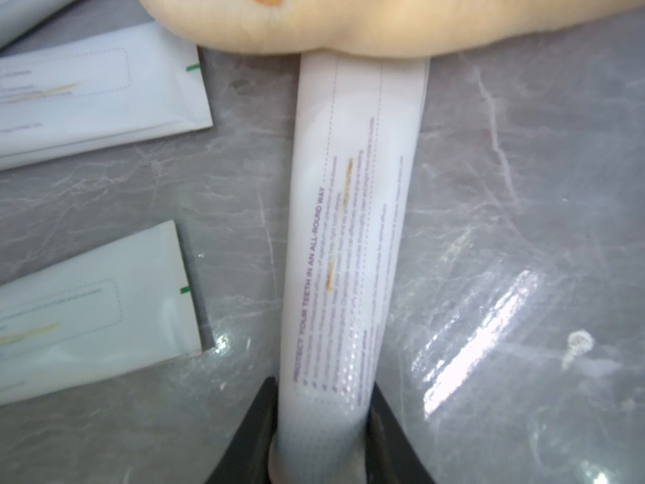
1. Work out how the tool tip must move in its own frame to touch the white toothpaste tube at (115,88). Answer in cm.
Left by 7.7 cm / up by 8.9 cm / forward by 5.2 cm
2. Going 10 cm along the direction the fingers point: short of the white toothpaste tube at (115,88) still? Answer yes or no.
No
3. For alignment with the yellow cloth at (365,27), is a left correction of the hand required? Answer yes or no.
No
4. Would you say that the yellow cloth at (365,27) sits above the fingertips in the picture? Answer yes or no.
Yes
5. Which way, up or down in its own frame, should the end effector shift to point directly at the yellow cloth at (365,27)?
Up
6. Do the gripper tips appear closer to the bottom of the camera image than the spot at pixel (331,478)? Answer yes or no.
No
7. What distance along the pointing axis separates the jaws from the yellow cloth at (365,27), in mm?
Roughly 33 mm
